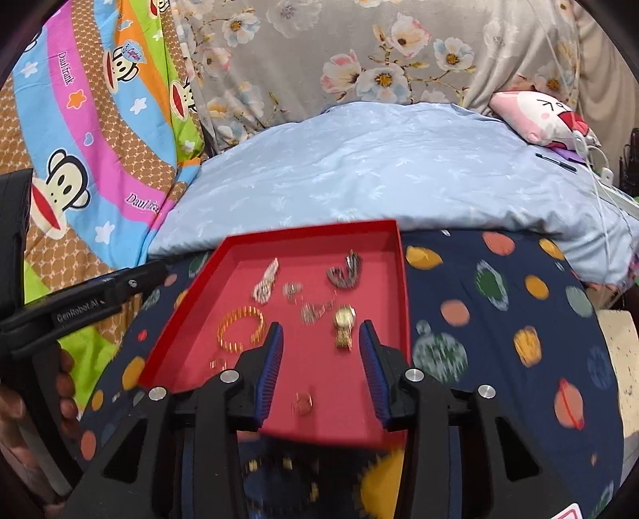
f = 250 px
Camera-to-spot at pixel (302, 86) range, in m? 0.827 m
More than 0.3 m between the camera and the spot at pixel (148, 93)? yes
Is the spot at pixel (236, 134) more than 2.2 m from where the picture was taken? no
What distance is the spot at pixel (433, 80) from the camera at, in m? 0.700 m
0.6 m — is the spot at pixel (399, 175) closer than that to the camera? yes
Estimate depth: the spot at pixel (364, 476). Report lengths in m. 0.132 m
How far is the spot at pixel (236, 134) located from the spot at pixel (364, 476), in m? 1.273 m
